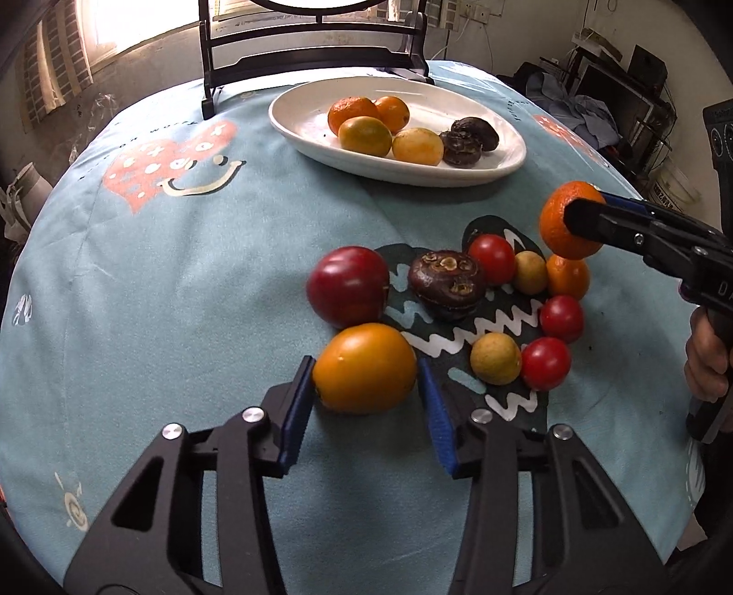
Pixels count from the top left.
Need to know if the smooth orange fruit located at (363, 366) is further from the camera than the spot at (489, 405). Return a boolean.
False
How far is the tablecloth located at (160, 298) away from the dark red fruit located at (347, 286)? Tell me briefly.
Looks like 113 mm.
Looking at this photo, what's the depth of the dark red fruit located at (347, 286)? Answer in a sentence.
I'd say 117 mm.
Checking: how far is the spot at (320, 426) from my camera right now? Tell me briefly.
112 mm.
